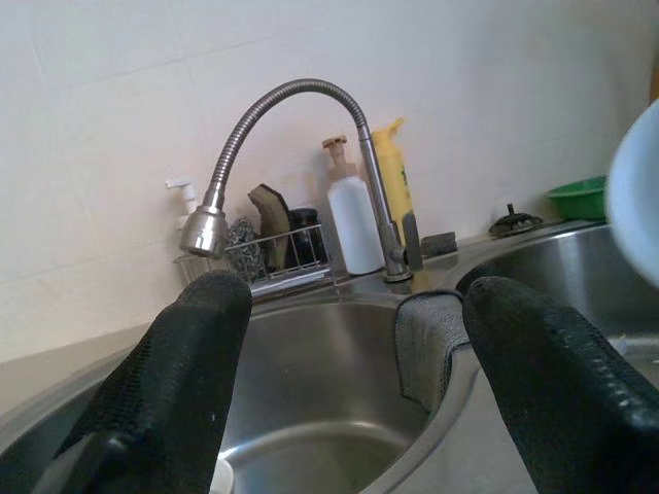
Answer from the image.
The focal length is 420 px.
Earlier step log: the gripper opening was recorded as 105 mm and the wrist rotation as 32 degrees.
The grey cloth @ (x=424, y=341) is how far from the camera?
Roughly 36.4 cm from the viewpoint.
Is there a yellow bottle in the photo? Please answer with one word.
Yes
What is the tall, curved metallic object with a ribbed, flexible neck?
A kitchen faucet
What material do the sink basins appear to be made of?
Stainless steel
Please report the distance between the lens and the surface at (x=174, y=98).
Estimated at 59.5 cm.
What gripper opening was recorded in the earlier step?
105 mm
